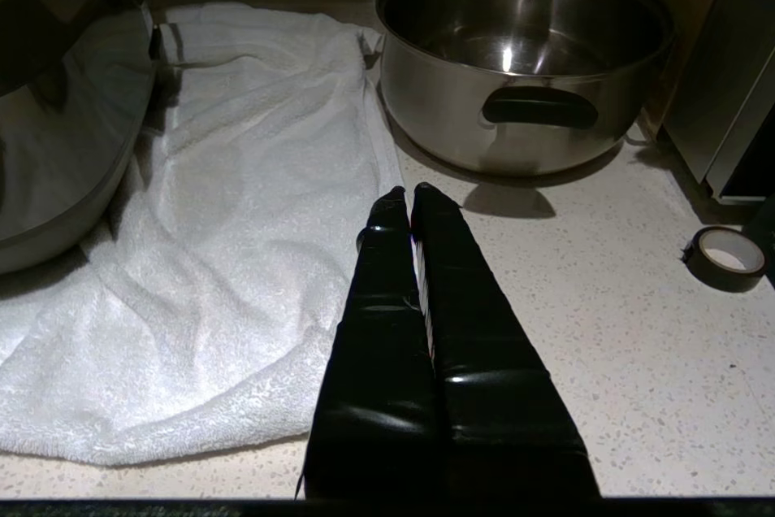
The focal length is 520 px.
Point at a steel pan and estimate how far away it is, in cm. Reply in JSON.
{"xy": [523, 54], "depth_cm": 57.2}
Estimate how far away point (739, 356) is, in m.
0.360
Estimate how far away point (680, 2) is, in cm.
47.0
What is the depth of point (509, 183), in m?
0.477
